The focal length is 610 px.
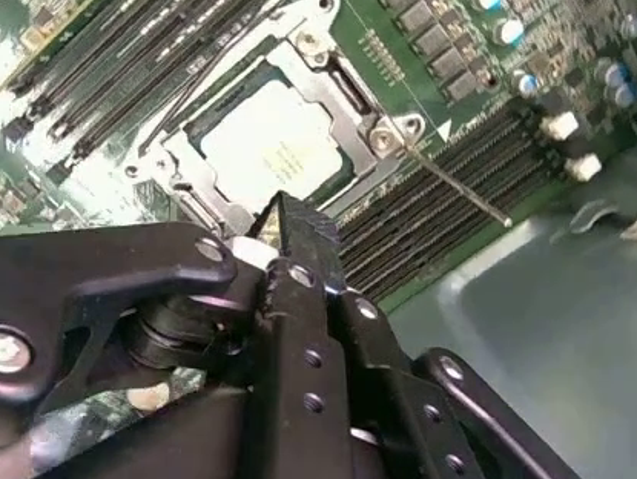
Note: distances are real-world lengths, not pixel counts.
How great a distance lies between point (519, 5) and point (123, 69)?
0.475ft

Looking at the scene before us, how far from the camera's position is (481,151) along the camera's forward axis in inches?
9.84

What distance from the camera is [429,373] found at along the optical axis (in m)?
0.120

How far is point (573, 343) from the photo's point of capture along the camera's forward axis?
0.208m

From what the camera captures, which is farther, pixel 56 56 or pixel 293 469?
pixel 56 56

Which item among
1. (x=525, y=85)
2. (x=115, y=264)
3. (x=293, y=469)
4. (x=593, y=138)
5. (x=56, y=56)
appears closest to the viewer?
(x=293, y=469)

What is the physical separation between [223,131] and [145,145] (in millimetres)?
30

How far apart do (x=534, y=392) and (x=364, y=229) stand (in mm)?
91

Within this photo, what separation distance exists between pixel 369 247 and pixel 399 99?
6.2 centimetres

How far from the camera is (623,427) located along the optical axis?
17.3 centimetres

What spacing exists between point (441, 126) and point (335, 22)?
0.058m

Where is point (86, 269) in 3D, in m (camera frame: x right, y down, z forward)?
(-0.035, 0.004, 0.088)

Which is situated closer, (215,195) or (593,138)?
(215,195)

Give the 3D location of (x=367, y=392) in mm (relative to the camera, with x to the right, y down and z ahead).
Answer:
(8, 26, 105)

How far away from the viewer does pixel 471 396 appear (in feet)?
0.380

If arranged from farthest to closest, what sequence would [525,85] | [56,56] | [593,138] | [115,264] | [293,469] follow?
[593,138] → [525,85] → [56,56] → [115,264] → [293,469]

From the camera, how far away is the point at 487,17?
0.230 metres

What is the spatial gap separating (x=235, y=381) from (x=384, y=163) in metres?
0.158

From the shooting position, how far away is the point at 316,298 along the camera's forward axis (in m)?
0.127

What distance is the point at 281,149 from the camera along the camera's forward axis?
0.232 m

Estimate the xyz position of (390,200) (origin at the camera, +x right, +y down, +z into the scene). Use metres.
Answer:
(0.029, -0.016, 0.251)

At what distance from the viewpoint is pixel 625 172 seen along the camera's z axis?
0.252m

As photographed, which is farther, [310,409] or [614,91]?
[614,91]
